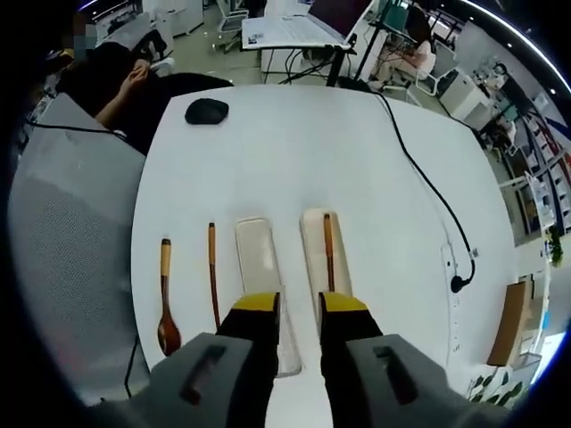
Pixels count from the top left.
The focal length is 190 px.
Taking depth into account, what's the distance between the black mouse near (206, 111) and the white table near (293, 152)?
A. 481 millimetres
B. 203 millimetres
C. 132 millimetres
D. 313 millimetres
B. 203 millimetres
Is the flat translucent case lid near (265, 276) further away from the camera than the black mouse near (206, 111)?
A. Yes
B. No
B. No
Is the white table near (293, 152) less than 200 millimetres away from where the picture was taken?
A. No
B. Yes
A. No
